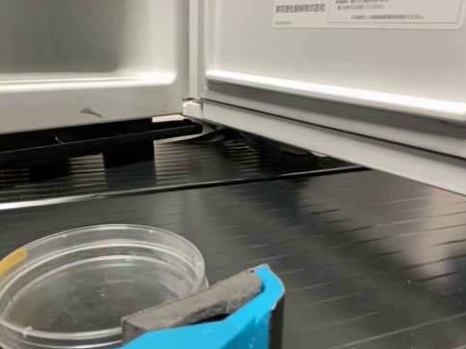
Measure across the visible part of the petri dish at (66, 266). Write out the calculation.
Real size ≈ 10.0 cm
Edges: (0, 347), (166, 230)
Size in pixels = sqrt((166 - 0)^2 + (347 - 230)^2) = 203 px
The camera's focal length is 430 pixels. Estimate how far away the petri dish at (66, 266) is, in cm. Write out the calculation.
Depth = focal length * real size / size in pixels = 430 * 10.0 / 203 = 21.2 cm
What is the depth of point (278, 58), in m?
0.346
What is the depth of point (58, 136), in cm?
38.7
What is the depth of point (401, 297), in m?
0.223
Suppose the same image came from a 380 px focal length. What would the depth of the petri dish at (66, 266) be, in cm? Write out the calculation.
Depth = focal length * real size / size in pixels = 380 * 10.0 / 203 = 18.7 cm
